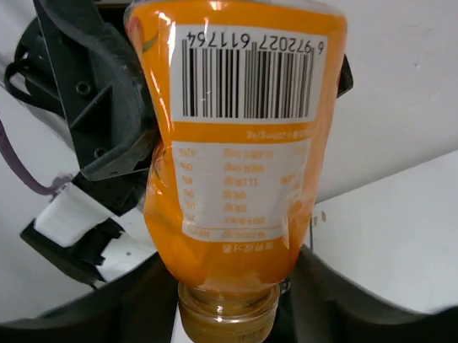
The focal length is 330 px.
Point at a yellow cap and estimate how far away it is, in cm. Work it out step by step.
Location: (226, 326)
Opposite edges: (181, 318), (273, 319)
Span in pixels = √((273 − 181)² + (319 − 318)²) = 92 px
Real span ≈ 3.3 cm
Depth = focal length × real span ÷ span in pixels = 330 × 3.3 ÷ 92 = 11.8 cm
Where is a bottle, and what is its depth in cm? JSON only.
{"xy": [241, 73], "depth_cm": 7.7}
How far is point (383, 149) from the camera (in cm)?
61.9
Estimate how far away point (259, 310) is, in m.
0.116
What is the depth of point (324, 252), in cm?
60.0
